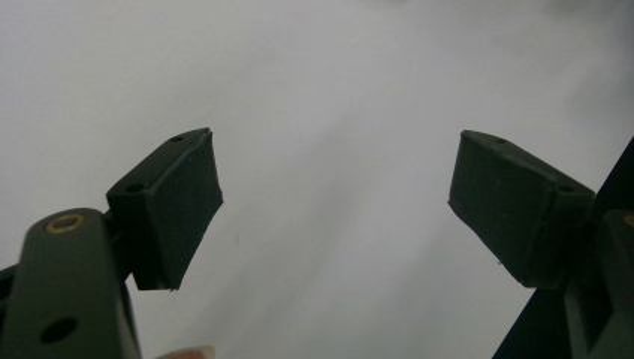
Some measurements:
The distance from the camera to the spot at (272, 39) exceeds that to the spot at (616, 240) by 14.4 cm.
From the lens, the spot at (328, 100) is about 19.4 cm away.
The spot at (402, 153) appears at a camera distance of 18.7 cm.
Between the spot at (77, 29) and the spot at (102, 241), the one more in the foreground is the spot at (102, 241).
